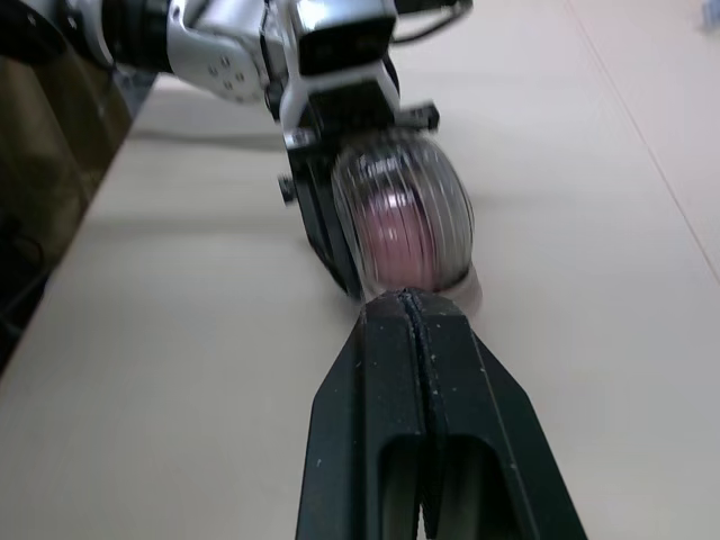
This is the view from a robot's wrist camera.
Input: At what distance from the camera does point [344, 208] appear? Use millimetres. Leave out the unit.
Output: 169
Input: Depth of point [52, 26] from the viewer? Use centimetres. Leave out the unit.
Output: 27.4
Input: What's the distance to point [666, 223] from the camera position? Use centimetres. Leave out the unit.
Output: 26.8
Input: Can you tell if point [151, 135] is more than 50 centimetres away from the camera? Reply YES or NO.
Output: NO
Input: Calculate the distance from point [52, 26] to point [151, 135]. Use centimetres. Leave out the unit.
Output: 8.3
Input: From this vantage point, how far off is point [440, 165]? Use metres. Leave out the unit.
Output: 0.170
